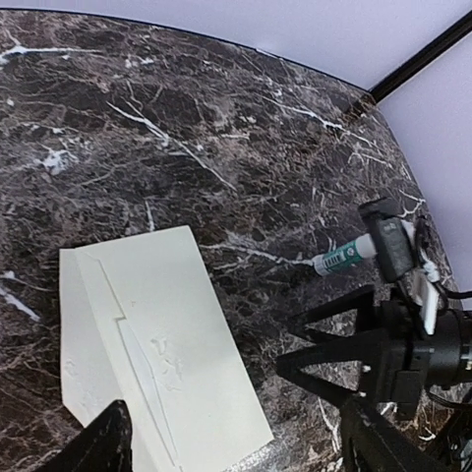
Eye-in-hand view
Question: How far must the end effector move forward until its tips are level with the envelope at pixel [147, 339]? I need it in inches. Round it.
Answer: Around 5 in to go.

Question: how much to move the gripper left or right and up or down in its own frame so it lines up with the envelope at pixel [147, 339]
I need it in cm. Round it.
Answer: The gripper should go 7 cm left and 9 cm down.

